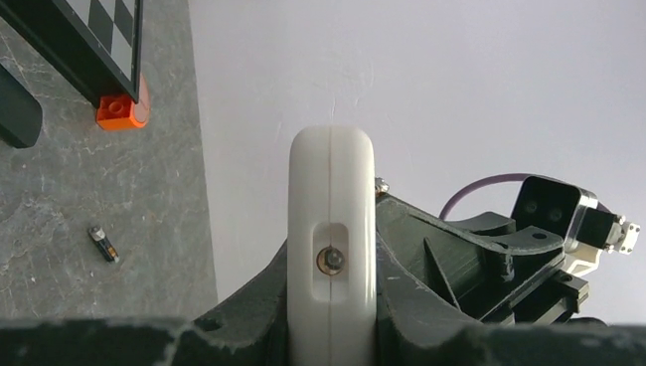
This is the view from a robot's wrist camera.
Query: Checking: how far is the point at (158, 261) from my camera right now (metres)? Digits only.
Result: 0.506
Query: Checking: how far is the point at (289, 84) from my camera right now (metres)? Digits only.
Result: 0.817
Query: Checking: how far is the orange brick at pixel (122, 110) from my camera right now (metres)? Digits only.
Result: 0.403
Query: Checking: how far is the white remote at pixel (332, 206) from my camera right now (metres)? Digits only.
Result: 0.085
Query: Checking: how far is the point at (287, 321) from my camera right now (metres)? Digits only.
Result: 0.086
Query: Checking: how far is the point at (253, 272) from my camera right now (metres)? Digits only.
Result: 0.780
